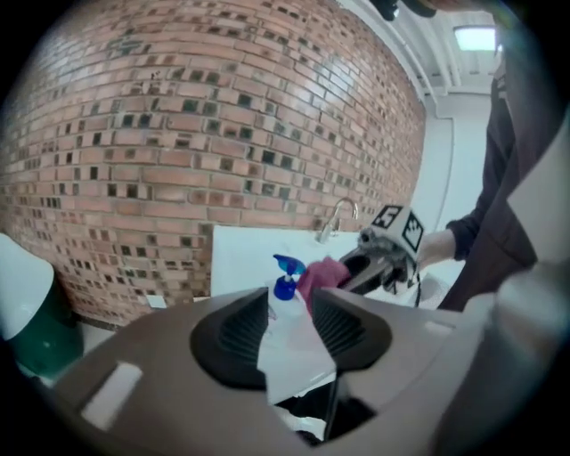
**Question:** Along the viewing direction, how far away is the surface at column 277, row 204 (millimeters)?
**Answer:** 563

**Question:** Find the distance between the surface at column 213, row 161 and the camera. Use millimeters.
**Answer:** 397

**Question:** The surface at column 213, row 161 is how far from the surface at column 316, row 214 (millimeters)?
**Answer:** 515

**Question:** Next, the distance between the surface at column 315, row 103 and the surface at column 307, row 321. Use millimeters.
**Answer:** 781

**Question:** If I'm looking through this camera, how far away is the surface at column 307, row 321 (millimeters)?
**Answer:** 290

